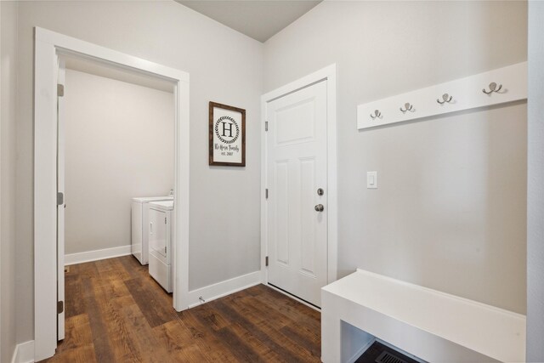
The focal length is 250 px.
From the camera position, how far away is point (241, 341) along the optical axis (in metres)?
1.70

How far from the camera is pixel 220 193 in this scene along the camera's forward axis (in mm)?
2395

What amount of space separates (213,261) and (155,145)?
252 cm

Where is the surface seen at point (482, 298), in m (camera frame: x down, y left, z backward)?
(0.62, -1.11, -1.30)

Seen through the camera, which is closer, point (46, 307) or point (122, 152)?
point (46, 307)

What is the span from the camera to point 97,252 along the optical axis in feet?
11.3

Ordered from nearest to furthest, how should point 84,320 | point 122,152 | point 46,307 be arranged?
point 46,307, point 84,320, point 122,152

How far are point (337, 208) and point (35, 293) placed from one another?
209cm

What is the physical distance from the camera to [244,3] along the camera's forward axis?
6.95 feet

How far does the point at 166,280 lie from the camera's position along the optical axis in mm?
2428

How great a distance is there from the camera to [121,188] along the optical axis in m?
3.70

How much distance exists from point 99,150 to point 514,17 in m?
4.34

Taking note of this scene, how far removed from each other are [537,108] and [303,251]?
5.91ft

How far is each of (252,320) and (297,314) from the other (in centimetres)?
37

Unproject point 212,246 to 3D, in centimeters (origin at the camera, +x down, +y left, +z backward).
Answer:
(61, 57, -234)

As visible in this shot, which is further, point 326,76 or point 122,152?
point 122,152

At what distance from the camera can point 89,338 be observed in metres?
1.72

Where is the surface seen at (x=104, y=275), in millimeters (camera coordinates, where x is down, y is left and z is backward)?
(1102, 1960, -2869)

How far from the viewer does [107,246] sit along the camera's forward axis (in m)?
3.54

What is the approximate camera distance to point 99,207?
11.5 feet

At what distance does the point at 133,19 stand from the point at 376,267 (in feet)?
8.46

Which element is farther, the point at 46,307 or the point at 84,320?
the point at 84,320

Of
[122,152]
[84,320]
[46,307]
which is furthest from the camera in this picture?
[122,152]
